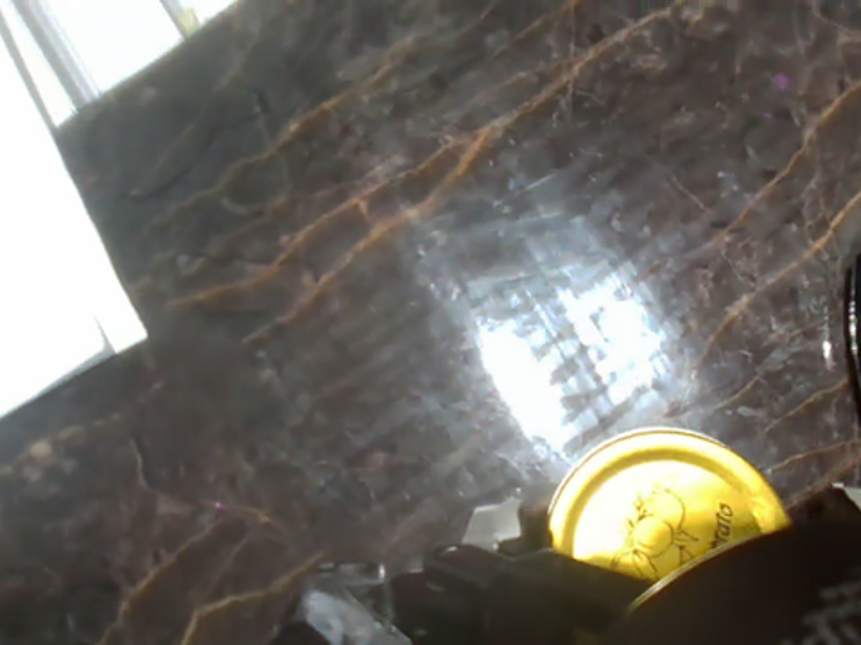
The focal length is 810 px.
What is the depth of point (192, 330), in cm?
26.3
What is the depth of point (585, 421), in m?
0.247
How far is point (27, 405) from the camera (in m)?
0.266
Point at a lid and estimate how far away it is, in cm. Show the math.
Position in the image: (662, 500)
Edges: (553, 543), (747, 463)
Size in the image = sqrt((747 - 553)^2 + (543 - 463)^2) = 210 px
Real size ≈ 6.0 cm
Depth = focal length * real size / size in the image = 810 * 6.0 / 210 = 23.1 cm
